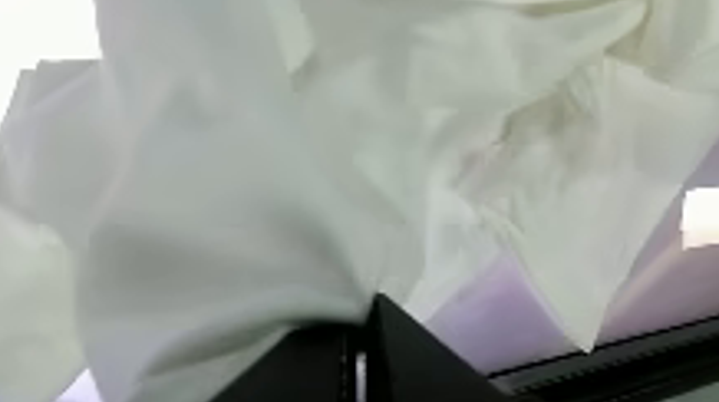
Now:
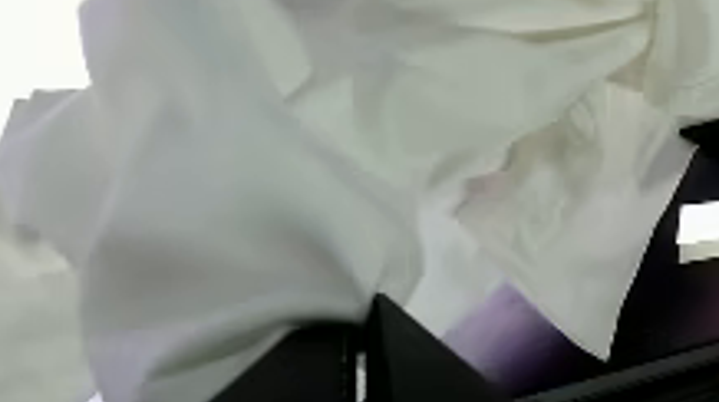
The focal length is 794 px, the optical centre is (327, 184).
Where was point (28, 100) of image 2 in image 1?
[34, 71]
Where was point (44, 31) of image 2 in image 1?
[45, 4]
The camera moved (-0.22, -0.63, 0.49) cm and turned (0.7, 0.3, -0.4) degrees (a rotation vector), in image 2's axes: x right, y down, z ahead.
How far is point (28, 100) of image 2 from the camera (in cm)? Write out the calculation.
Match in image 1: (34, 71)
Lens distortion: small
Corrected for the turn = (34, 71) rotated by (-0.7, -0.3, 0.4) degrees = (31, 79)
Shift in y = 79 - 100 = -21 px
Pixels from centre = 79 - 184 = -105 px
Depth = (focal length * move down - pixels from centre * move ahead) / shift = (794 * (-0.63) - (-105) * 0.49) / (-21) = (-500.22 - (-51.45)) / (-21) = -448.77 / (-21) = 21.4 cm
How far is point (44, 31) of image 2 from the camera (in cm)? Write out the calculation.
Match in image 1: (45, 4)
Lens distortion: small
Corrected for the turn = (45, 4) rotated by (-0.7, -0.3, 0.4) degrees = (42, 12)
Shift in y = 12 - 31 = -19 px
Pixels from centre = 12 - 184 = -172 px
Depth = (focal length * move down - pixels from centre * move ahead) / shift = (794 * (-0.63) - (-172) * 0.49) / (-19) = (-500.22 - (-84.28)) / (-19) = -415.94 / (-19) = 21.9 cm
